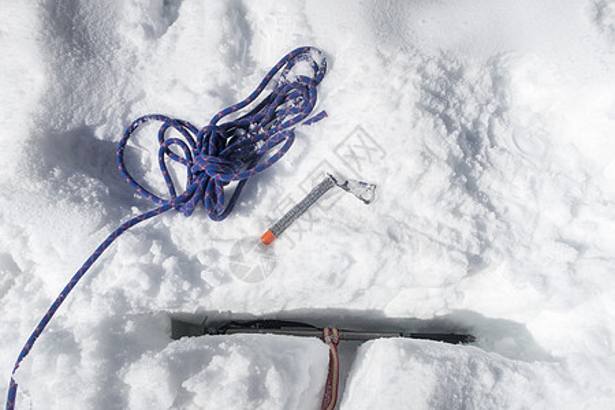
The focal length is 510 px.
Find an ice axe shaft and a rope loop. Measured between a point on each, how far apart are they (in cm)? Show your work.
Ice axe shaft: at (305, 330), depth ≈ 87.4 cm
Rope loop: at (235, 137), depth ≈ 89.8 cm
Offset across the image ≈ 35.3 cm
Depth offset = 89.8 - 87.4 = 2.4 cm
Straight-line distance = √(offset across the image² + depth offset²) = √(35.3² + 2.4²) = 35.4 cm
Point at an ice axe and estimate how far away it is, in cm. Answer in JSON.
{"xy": [315, 196], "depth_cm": 84.8}
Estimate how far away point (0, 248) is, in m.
0.835
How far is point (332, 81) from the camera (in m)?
0.911
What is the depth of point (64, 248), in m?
0.828
